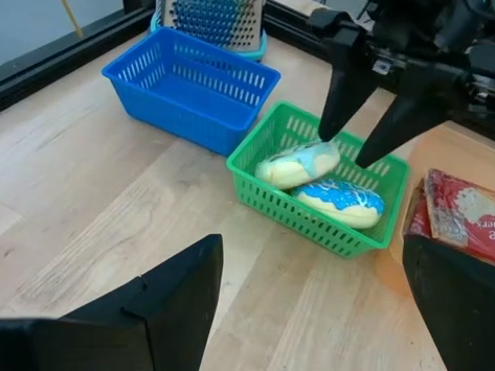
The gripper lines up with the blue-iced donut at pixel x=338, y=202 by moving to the right.
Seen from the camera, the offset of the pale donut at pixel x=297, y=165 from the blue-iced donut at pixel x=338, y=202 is 0.034 metres left, 0.031 metres up and 0.009 metres forward.
